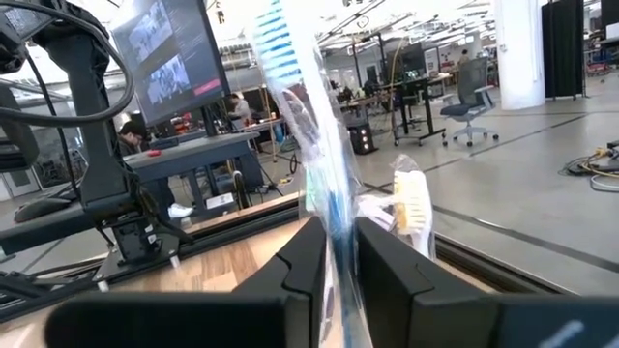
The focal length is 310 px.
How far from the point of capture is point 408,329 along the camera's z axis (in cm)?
6.1

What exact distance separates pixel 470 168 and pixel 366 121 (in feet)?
6.675

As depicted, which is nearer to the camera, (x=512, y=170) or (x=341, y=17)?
(x=512, y=170)

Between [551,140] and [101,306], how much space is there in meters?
4.578

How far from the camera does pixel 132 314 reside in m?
0.036

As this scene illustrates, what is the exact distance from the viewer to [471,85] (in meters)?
3.849

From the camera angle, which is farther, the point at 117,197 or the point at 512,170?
the point at 512,170

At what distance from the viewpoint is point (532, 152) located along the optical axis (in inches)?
132.17

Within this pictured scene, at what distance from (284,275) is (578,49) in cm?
686.0

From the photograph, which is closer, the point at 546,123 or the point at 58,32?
the point at 58,32

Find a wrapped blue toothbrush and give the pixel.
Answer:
(324,164)

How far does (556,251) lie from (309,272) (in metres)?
2.187

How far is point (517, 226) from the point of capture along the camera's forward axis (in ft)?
6.709

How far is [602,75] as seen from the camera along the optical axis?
5565 mm

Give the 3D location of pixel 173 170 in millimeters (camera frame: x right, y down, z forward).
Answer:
(-408, -14, 942)

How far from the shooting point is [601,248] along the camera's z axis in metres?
1.665

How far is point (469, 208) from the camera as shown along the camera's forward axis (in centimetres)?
245.8

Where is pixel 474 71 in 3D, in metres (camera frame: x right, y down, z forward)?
(2.009, -1.269, 3.799)
